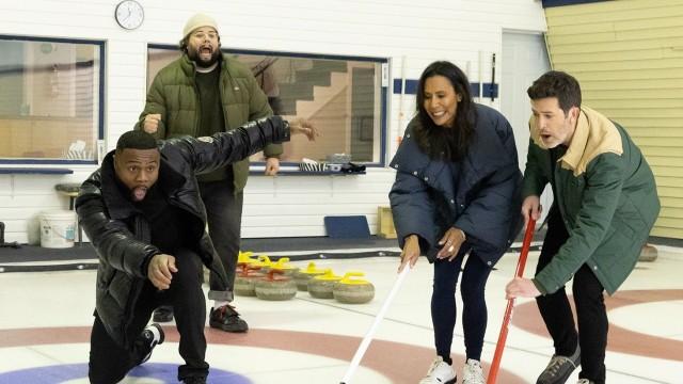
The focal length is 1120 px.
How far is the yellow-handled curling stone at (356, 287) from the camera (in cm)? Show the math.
Edges: (332, 288), (375, 288)
Actual size ≈ 26.3 cm
Size in the image = 375 - 332 = 43 px
Distance from the camera = focal length × actual size / size in the image = 1120 × 26.3 / 43 = 685.0 cm
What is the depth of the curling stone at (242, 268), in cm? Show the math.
Edges: (248, 251), (248, 285)
Actual size ≈ 23.8 cm
Size in the image = 285 - 251 = 34 px
Distance from the camera = focal length × actual size / size in the image = 1120 × 23.8 / 34 = 784.0 cm
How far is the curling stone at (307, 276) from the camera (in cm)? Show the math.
Edges: (319, 268), (298, 290)
Actual size ≈ 20.5 cm
Size in the image = √((319 - 298)² + (290 - 268)²) = 30 px
Distance from the camera = focal length × actual size / size in the image = 1120 × 20.5 / 30 = 765.3 cm
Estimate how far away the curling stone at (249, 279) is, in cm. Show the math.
Edges: (248, 262), (248, 296)
Actual size ≈ 22.0 cm
Size in the image = 296 - 262 = 34 px
Distance from the camera = focal length × actual size / size in the image = 1120 × 22.0 / 34 = 724.7 cm
